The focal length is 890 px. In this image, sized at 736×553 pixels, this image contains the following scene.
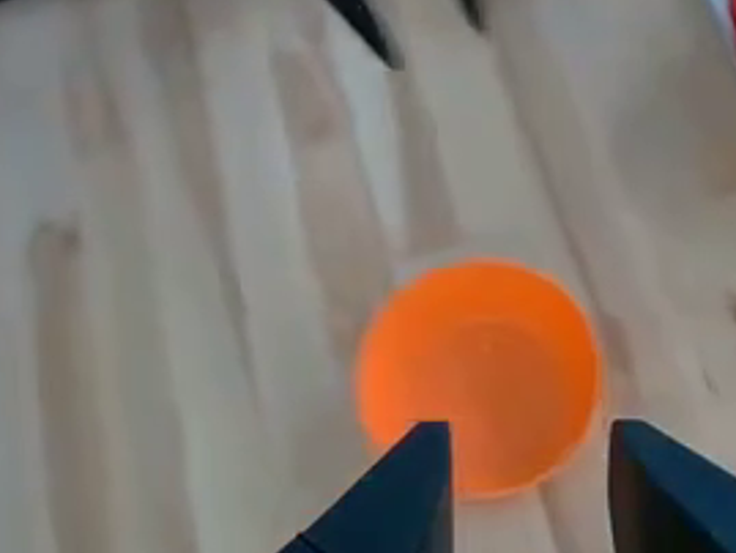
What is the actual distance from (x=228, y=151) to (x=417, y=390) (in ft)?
0.645

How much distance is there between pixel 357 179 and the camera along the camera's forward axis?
1.752 ft

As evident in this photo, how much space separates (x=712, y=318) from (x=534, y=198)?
120mm

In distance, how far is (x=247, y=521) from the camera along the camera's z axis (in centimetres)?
46.5

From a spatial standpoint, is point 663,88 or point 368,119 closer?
point 663,88

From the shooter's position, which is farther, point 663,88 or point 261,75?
point 261,75

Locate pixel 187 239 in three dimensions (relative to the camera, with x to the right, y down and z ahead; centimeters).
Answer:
(-10.5, -2.1, 54.2)

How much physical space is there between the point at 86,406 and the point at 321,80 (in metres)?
0.239

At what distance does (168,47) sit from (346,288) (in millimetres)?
219

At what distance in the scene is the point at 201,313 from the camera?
520 millimetres

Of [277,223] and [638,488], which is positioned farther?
[277,223]

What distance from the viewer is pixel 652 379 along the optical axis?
0.447 meters

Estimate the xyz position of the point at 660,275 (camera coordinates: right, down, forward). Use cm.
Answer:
(15.9, -0.1, 46.9)

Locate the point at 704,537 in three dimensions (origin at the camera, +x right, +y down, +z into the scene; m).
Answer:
(0.030, 0.023, 0.075)

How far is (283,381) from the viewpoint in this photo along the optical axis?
492 millimetres

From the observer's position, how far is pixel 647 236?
47.9 centimetres

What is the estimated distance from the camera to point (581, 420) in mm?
438

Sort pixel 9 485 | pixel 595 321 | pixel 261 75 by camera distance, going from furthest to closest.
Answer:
pixel 261 75 > pixel 9 485 > pixel 595 321

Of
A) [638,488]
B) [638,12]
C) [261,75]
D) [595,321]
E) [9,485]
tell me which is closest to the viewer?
[638,488]

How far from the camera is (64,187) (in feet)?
1.893

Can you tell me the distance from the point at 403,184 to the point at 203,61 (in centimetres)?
16.6

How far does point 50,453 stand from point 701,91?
42.1cm

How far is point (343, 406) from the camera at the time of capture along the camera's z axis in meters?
0.478
